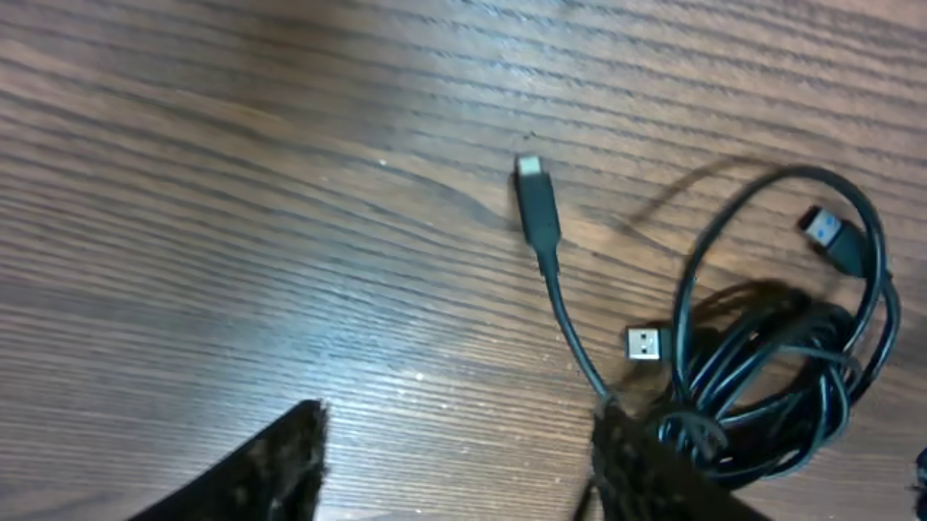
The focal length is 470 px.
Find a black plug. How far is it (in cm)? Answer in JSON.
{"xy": [532, 180], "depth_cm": 16.2}
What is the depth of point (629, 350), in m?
0.20
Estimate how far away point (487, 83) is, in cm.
14.8
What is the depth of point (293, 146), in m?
0.15
